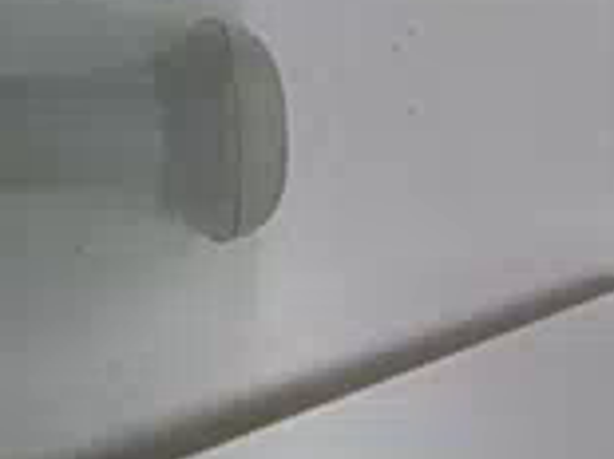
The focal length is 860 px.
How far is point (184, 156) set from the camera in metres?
0.319

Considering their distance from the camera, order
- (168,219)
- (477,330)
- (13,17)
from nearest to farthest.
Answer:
(13,17) < (168,219) < (477,330)

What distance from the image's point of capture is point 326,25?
0.362 m

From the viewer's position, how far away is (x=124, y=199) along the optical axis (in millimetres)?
311

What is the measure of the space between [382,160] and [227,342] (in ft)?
0.347

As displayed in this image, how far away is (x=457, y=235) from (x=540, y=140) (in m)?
0.085

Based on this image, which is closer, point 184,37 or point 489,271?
point 184,37

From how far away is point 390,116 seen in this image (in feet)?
1.262

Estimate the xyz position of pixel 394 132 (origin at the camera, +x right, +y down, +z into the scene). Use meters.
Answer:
(0.040, -0.044, 0.388)

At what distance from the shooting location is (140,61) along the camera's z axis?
31.2cm

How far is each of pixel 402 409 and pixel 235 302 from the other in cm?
8.9

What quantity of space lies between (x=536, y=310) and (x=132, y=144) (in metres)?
0.246

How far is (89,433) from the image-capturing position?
308mm

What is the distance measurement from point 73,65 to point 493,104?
0.696 ft

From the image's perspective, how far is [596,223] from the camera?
49.5 centimetres

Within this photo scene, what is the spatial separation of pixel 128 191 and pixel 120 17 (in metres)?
0.058

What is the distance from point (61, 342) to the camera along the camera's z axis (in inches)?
11.83

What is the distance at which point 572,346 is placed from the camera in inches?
17.77

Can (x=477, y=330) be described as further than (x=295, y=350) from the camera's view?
Yes

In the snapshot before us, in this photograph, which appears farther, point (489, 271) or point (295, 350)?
point (489, 271)

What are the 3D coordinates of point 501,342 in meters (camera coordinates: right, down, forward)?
(0.094, 0.055, 0.412)

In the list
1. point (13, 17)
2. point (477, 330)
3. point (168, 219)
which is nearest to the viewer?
point (13, 17)

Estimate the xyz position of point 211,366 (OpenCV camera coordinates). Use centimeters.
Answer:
(-3.3, 5.1, 33.6)
